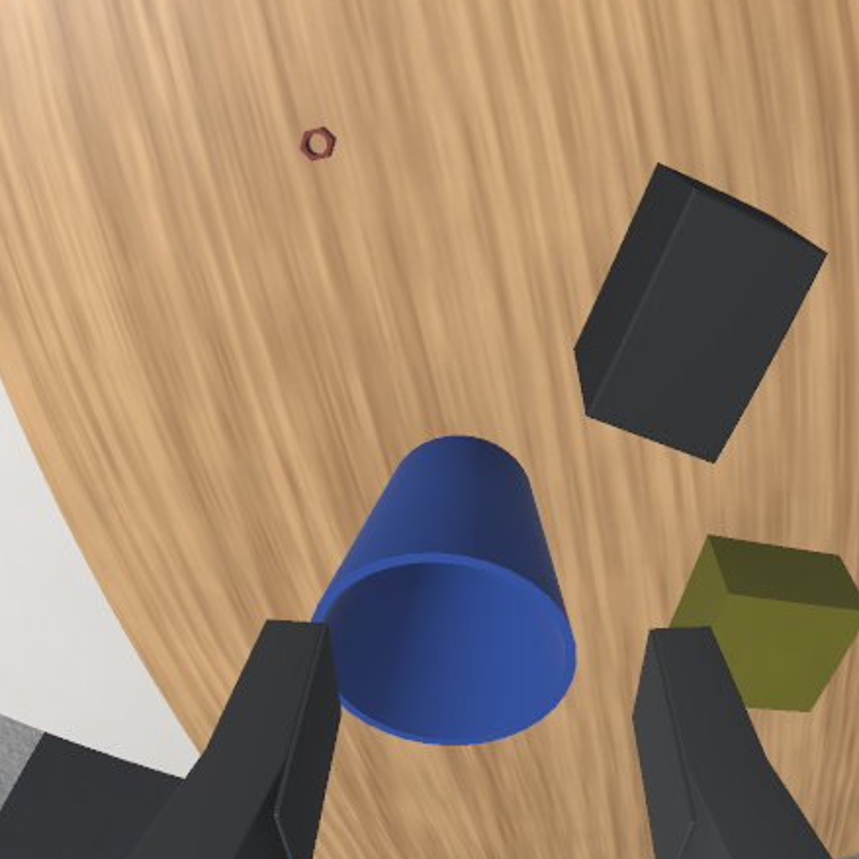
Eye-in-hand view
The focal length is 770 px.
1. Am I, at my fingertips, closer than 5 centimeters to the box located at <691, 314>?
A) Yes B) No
B
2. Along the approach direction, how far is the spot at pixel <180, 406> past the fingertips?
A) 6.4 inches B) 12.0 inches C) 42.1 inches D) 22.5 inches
A
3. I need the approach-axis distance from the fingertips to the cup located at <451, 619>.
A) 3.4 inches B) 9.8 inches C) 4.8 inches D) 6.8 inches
C
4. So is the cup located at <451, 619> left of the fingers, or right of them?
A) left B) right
A
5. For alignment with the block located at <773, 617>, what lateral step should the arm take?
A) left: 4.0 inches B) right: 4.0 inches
B
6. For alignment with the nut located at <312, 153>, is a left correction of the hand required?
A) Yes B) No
A
